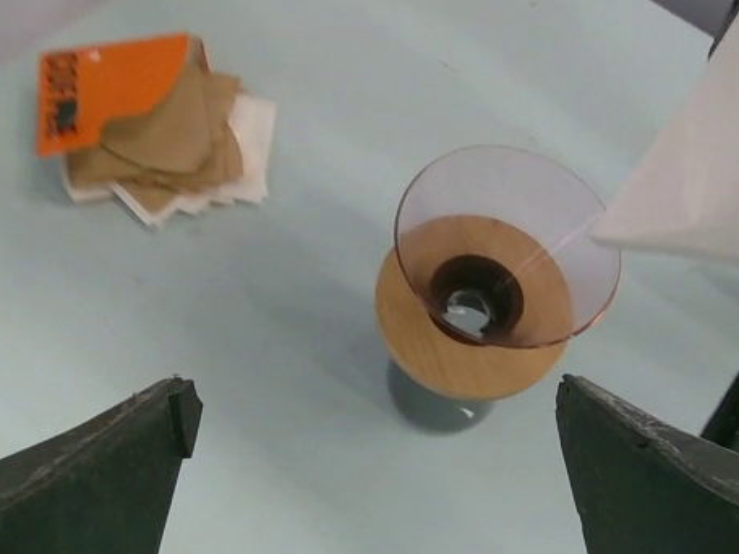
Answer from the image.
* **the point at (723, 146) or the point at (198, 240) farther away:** the point at (198, 240)
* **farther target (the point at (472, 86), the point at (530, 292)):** the point at (472, 86)
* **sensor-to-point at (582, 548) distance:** 451 mm
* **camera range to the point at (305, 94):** 633 mm
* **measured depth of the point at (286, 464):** 467 mm
